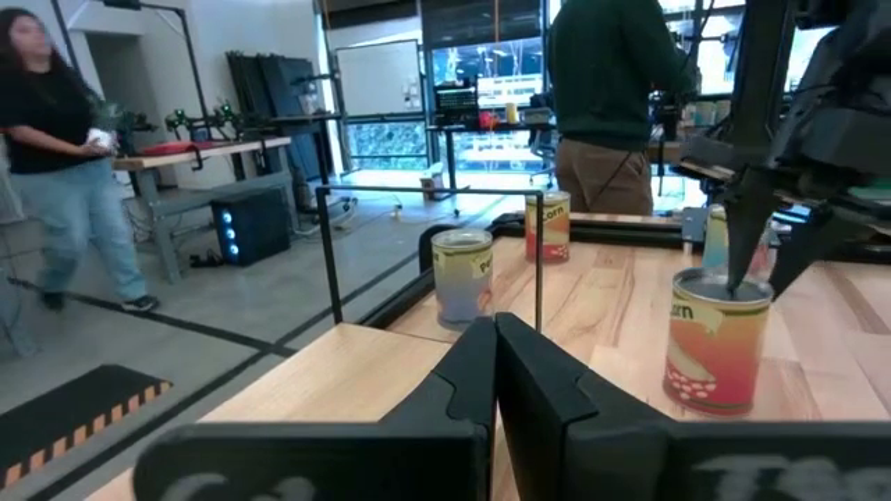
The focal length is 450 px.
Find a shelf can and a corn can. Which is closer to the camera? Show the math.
Shelf can: at (462, 245), depth: about 48.0 cm
Corn can: at (719, 319), depth: about 33.2 cm
Comparison: 33.2 < 48.0
Answer: corn can
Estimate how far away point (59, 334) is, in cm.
231.6
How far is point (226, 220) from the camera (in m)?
3.110
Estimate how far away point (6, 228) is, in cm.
367.2
